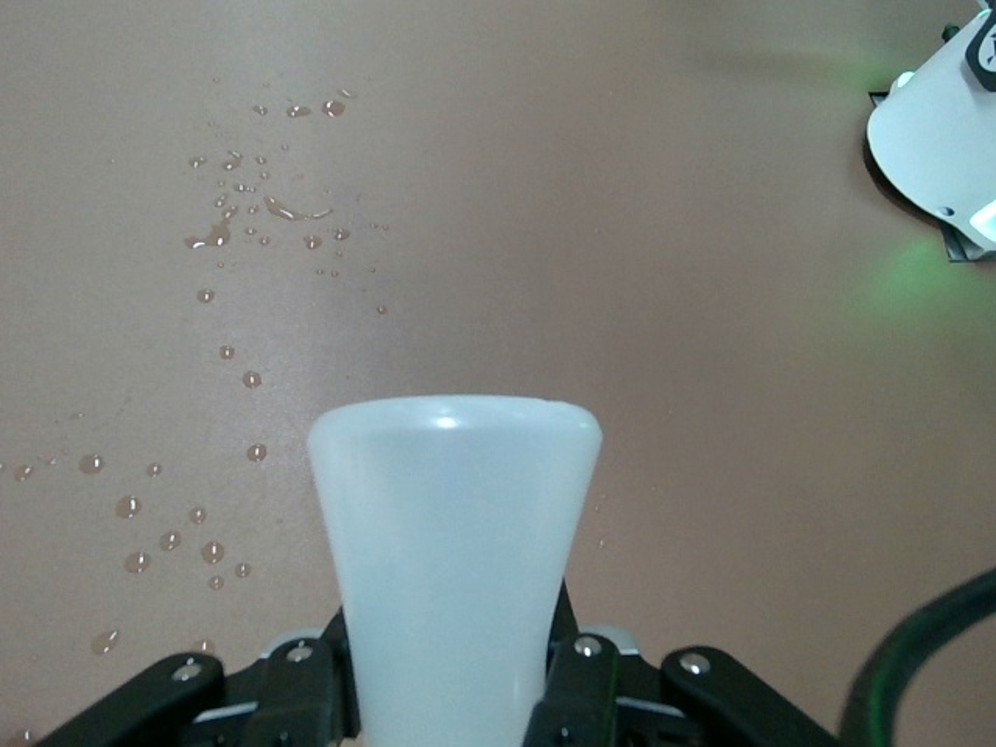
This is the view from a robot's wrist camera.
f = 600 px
Question: Quick one: fingertip distance to the translucent greyish-white squeeze bottle at (453, 561) (centimetres)? No need to be exact.
Answer: approx. 4 centimetres

